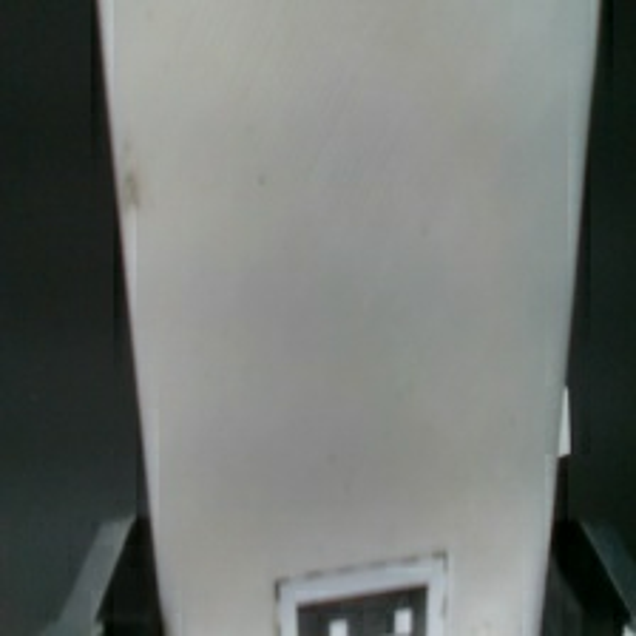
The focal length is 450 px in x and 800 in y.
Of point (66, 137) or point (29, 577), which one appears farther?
point (29, 577)

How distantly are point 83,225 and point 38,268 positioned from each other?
0.028m

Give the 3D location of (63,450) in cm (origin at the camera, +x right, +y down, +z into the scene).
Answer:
(-14.4, 4.3, 25.1)

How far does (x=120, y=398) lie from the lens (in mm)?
246

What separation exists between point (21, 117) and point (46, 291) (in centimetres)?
5.0

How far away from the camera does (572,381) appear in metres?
0.247

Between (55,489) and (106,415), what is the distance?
0.138 feet

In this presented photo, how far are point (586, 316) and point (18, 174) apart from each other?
11.55 inches

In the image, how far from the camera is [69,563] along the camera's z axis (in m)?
0.266

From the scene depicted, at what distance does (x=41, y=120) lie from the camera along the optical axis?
0.710ft

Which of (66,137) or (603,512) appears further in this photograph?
(603,512)

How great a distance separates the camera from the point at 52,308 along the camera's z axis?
0.235m

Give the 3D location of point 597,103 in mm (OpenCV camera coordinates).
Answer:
(134, -57, 219)

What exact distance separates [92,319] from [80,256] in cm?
1.9

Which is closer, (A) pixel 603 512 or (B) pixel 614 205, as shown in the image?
(B) pixel 614 205

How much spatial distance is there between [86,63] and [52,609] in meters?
0.185

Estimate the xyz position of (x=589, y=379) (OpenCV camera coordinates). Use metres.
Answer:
(0.146, 0.020, 0.247)

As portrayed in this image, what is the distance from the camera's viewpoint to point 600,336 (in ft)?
0.794

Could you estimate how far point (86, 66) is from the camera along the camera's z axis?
21.2cm

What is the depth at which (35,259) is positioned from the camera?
23.0 cm

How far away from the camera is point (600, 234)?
23.1cm
